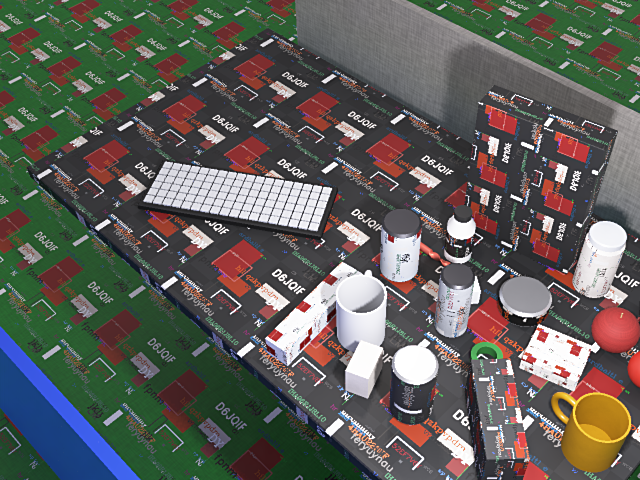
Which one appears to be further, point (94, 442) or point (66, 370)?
point (66, 370)

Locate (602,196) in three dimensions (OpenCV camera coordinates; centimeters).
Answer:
(55.6, -8.6, 160.0)

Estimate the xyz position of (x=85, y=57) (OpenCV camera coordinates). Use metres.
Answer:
(-0.842, -0.655, 2.919)

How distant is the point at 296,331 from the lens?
1.29 m

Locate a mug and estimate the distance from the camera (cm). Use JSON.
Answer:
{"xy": [598, 424], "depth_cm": 119.9}

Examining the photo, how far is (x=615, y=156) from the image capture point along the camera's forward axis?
152.1cm

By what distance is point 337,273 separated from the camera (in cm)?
137.0

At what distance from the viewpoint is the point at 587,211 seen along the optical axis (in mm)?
1298

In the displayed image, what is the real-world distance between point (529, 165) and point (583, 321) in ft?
0.90

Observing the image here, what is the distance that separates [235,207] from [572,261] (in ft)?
2.00

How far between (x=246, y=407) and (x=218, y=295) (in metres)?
0.63

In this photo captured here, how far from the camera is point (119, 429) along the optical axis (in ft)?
6.30

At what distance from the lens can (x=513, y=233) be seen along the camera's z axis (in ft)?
4.64

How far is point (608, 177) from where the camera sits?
1.56 metres

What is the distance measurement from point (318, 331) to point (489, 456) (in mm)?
365

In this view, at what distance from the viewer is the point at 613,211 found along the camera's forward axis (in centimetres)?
160.1

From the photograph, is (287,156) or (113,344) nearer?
(287,156)
